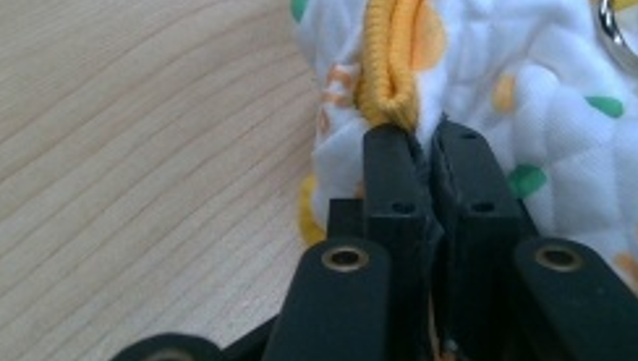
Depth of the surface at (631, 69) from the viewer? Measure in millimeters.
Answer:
83 mm
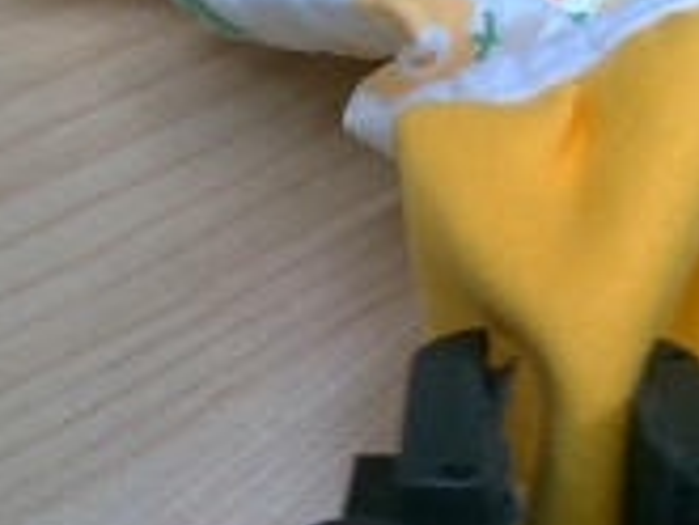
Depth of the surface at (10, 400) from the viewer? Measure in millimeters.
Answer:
150 mm
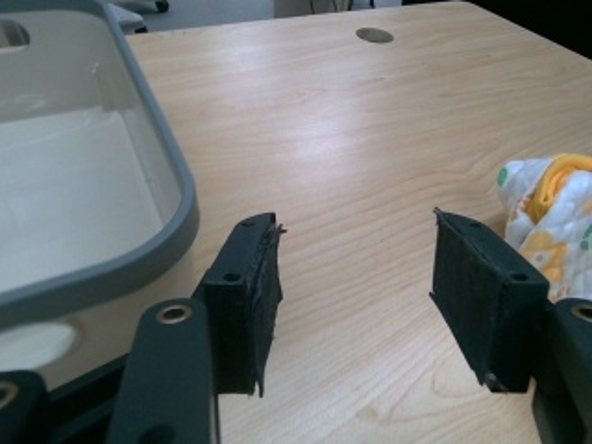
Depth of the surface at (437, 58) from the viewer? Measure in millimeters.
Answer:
474 mm
